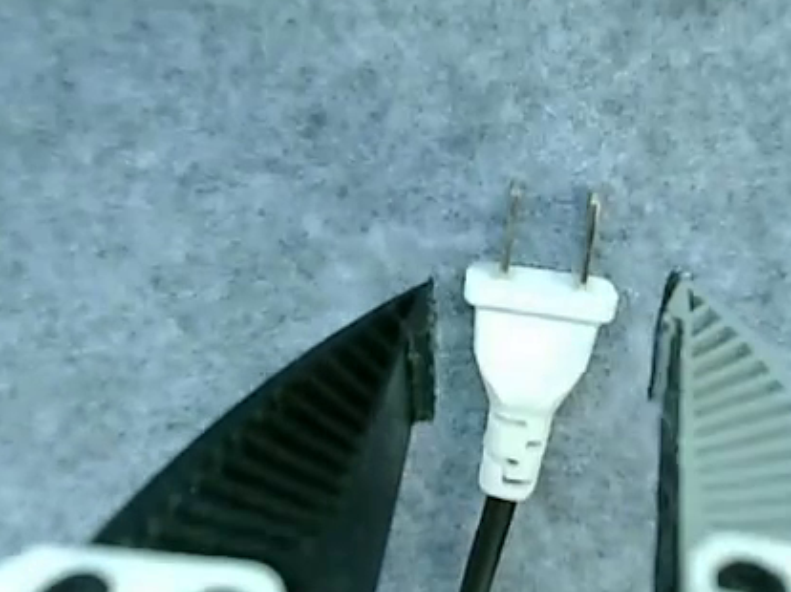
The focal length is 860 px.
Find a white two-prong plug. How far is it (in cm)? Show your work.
Pixel: (541, 317)
Opposite edges: (476, 315), (586, 365)
Size in pixels = √((586 − 476)² + (365 − 315)²) = 121 px
Physical size ≈ 1.9 cm
Distance from the camera = focal length × physical size / size in pixels = 860 × 1.9 / 121 = 13.5 cm
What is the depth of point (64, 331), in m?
0.15
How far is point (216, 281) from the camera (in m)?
0.14
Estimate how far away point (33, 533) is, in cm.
16.4
